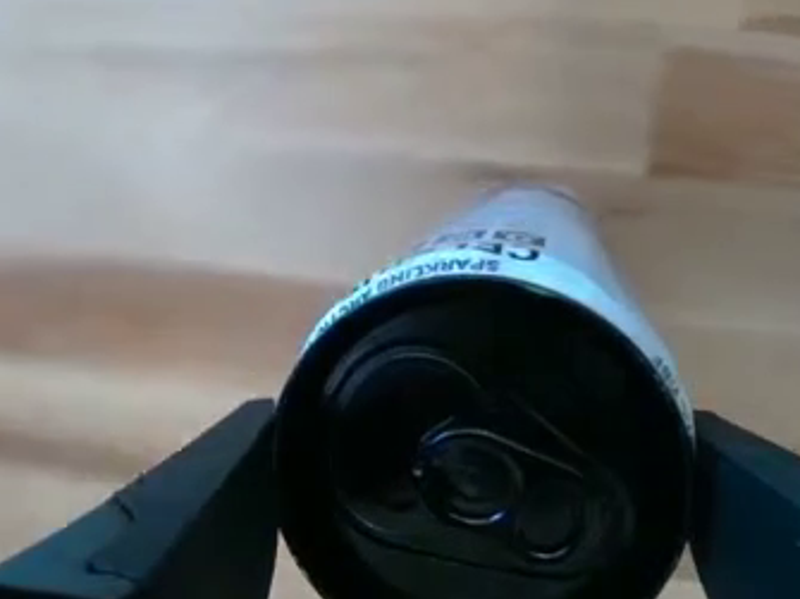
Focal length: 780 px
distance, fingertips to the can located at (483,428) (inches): 0.6
